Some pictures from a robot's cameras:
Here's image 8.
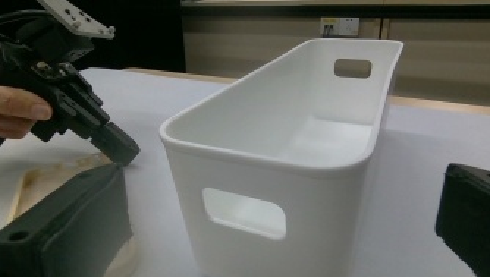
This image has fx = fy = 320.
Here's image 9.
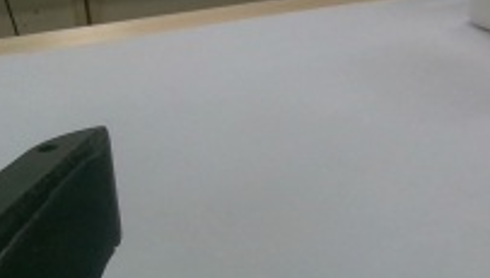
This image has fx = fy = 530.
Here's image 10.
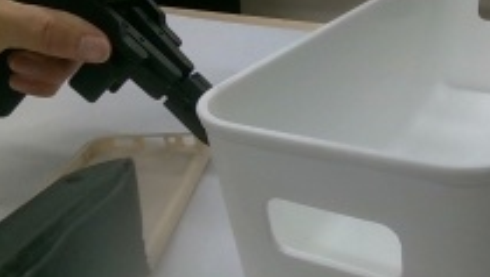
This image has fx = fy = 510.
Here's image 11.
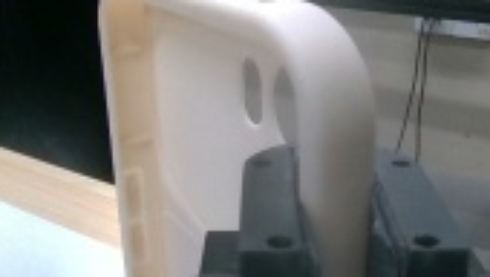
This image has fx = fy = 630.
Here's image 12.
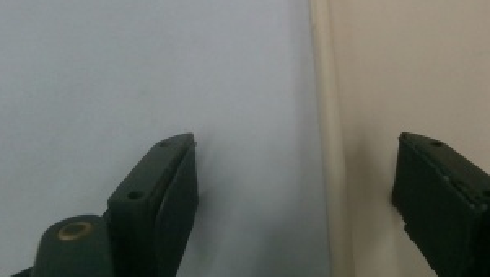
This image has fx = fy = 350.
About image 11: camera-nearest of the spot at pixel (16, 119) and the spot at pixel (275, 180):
the spot at pixel (275, 180)
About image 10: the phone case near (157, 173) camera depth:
0.32 meters
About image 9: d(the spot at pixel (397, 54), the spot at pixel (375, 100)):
0.08 meters
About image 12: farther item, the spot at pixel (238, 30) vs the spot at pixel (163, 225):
the spot at pixel (238, 30)
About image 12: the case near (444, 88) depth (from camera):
0.12 meters
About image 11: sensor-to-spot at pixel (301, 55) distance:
0.09 meters
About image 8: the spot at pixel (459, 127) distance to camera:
0.35 meters
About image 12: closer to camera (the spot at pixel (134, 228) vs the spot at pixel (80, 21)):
the spot at pixel (134, 228)
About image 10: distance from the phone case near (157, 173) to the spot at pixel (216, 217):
0.07 meters
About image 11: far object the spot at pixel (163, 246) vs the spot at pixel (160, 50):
the spot at pixel (163, 246)
